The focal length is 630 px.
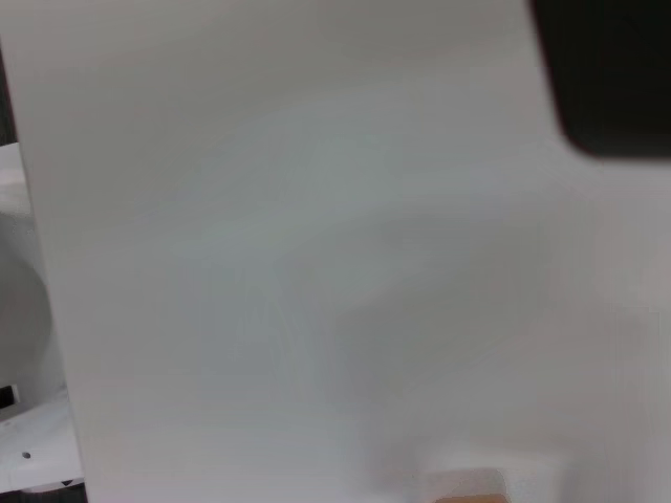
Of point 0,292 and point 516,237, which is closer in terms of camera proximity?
point 516,237

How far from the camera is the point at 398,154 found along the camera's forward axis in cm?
19.2

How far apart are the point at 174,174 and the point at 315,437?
9.2 cm

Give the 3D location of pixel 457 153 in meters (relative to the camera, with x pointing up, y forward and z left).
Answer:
(0.030, 0.191, -0.035)

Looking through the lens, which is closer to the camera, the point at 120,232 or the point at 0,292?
the point at 120,232

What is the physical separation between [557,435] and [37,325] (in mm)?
545

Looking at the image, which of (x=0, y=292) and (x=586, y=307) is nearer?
(x=586, y=307)

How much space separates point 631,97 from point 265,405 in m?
0.14

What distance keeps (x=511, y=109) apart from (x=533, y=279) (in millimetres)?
51

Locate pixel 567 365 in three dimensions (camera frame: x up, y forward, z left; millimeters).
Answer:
(-33, 187, -66)

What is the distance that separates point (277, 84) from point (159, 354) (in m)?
0.09

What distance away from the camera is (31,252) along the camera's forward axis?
623 millimetres

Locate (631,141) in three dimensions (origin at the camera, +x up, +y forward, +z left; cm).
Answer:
(3.2, 18.6, -8.4)

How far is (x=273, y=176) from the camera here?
19.6cm

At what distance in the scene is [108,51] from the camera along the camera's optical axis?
201mm

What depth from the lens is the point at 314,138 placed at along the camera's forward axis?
0.20 metres

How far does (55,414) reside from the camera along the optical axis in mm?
614

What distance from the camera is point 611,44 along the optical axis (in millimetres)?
187

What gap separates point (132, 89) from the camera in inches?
7.88

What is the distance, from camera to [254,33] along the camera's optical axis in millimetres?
197

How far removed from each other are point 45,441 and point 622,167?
64.2cm
